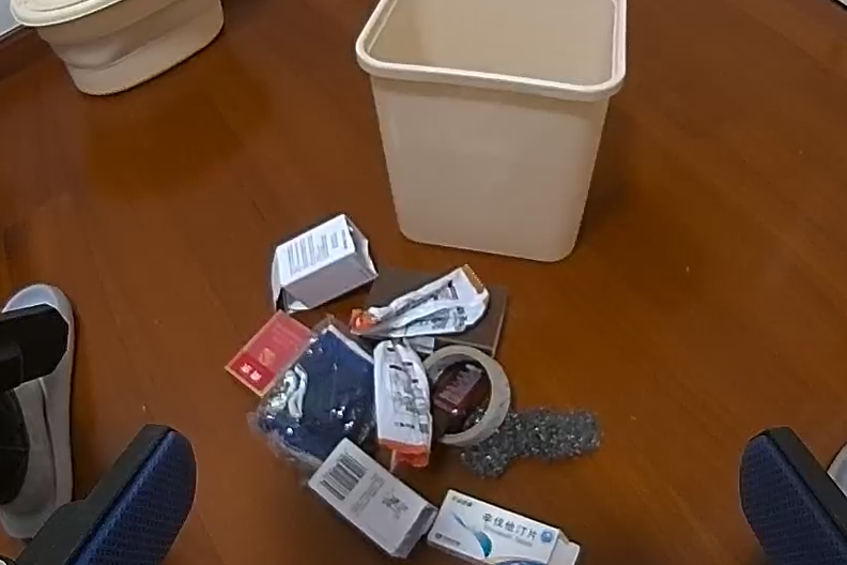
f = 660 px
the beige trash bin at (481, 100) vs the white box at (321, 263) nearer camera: beige trash bin
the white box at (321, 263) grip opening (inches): 3.4
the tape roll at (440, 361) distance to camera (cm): 70.3
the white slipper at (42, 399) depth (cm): 61.1
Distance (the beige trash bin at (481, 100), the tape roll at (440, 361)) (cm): 28.3
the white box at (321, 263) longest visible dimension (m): 0.126
